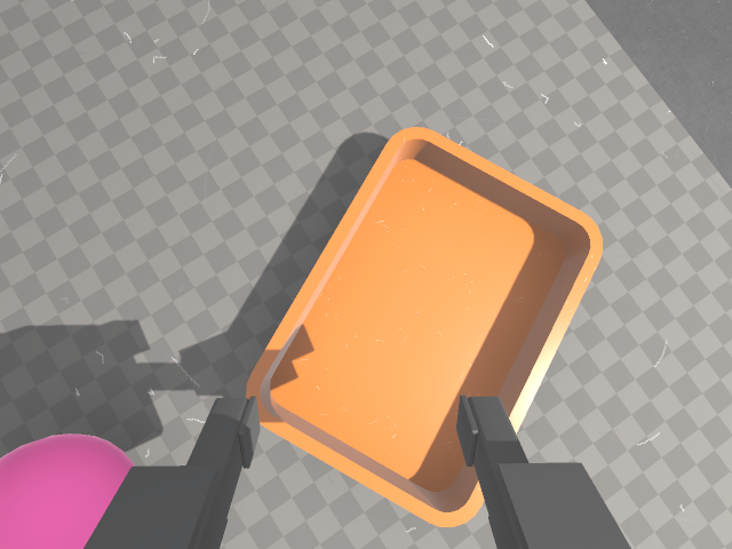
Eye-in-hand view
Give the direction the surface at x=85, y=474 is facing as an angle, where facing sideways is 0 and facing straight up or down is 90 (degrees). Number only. 27
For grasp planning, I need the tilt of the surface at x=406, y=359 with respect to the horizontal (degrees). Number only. 0
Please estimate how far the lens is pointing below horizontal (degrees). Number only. 82
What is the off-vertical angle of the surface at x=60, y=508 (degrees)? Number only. 52
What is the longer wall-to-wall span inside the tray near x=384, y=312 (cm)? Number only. 14.9
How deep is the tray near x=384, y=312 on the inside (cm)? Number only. 2.5
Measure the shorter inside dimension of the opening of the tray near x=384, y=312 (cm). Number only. 10.6
